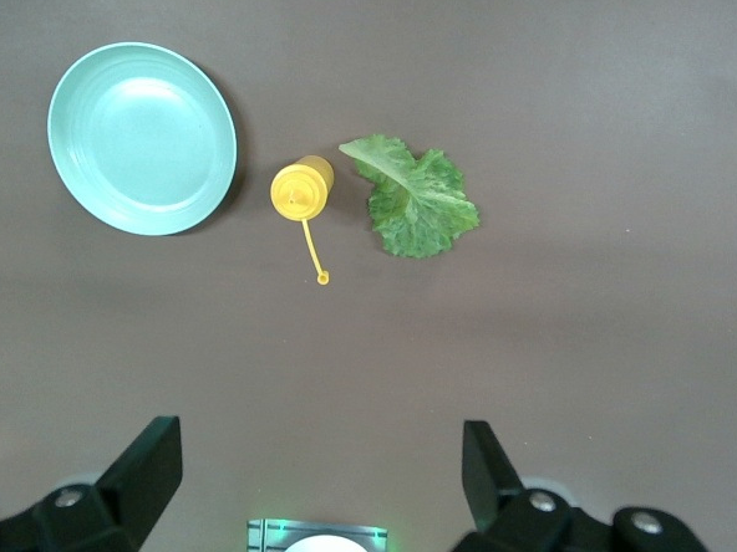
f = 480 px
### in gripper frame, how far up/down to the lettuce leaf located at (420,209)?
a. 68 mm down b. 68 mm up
b.

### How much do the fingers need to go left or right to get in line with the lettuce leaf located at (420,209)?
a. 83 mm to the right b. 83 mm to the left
a.

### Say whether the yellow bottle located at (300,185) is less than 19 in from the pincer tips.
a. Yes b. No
a.

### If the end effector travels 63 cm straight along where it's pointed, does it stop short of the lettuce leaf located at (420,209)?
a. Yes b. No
b.

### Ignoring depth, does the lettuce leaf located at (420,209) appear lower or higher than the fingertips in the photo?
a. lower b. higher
b.

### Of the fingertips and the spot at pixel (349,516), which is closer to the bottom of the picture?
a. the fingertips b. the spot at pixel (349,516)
b.

